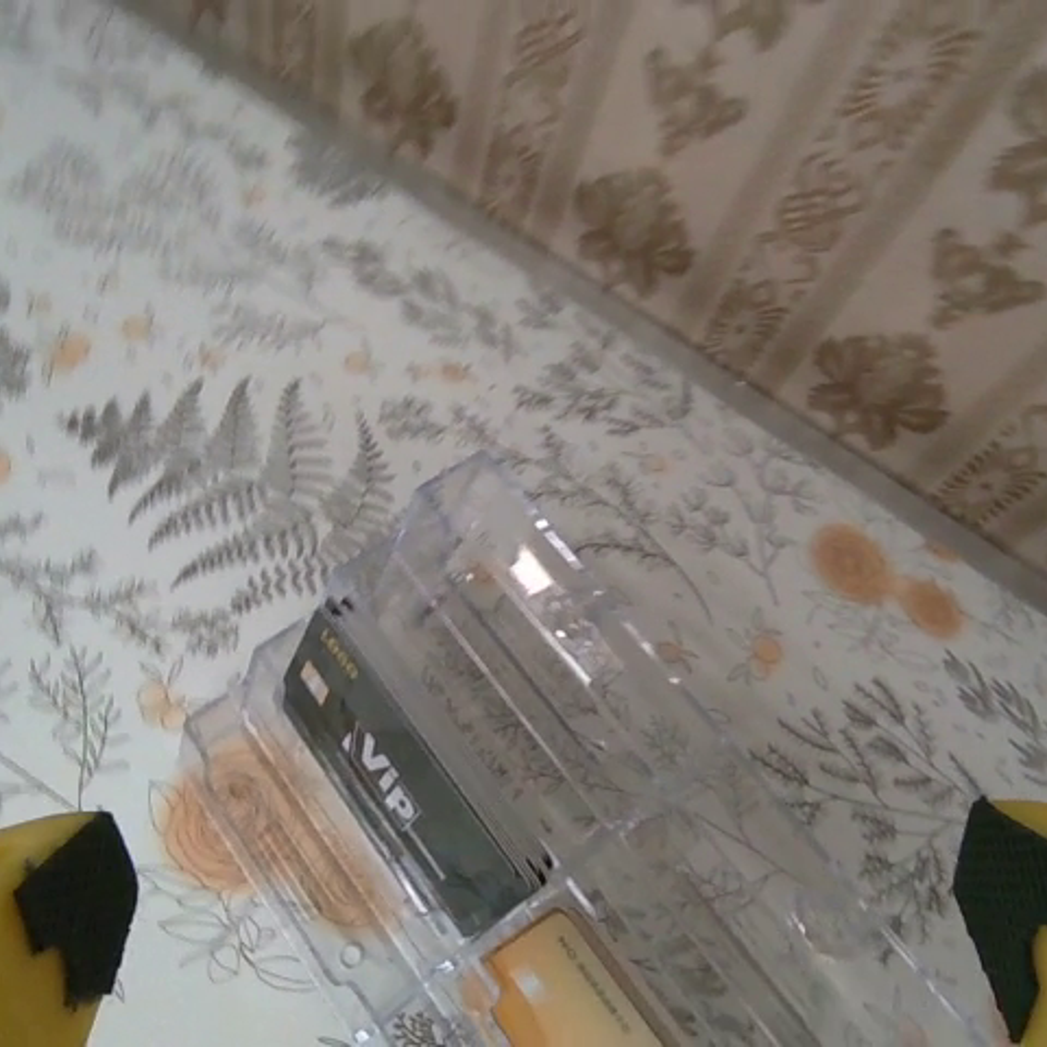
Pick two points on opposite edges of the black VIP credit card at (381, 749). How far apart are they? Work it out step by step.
True span ≈ 8.9 cm
Edge pixels: (304, 639), (500, 917)
Span in pixels = √((500 − 304)² + (917 − 639)²) = 340 px
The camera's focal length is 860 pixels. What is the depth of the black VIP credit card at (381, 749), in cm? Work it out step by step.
Depth = focal length × true span / span in pixels = 860 × 8.9 / 340 = 22.5 cm
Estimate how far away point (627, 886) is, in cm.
28.2
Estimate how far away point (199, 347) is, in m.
0.35
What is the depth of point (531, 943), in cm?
20.4
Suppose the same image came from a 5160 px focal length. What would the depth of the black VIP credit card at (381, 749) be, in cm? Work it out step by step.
Depth = focal length × true span / span in pixels = 5160 × 8.9 / 340 = 135.1 cm
